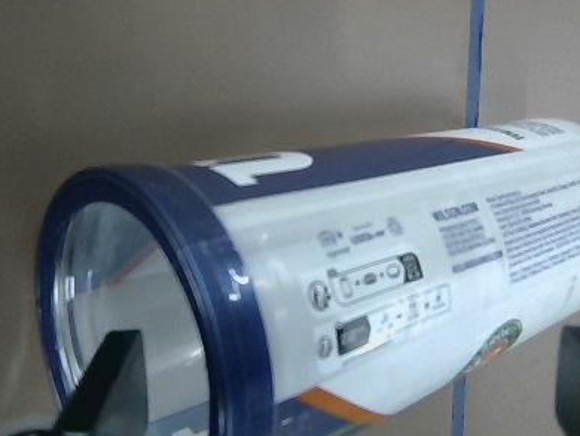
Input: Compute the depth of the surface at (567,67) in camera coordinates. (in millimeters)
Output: 342 mm
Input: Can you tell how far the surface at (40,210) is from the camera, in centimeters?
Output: 17.3 cm
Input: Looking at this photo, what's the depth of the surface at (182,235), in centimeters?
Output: 12.5 cm
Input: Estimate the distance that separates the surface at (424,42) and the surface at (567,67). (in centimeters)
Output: 12.1 cm
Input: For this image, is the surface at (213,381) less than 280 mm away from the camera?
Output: yep
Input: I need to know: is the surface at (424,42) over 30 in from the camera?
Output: nope
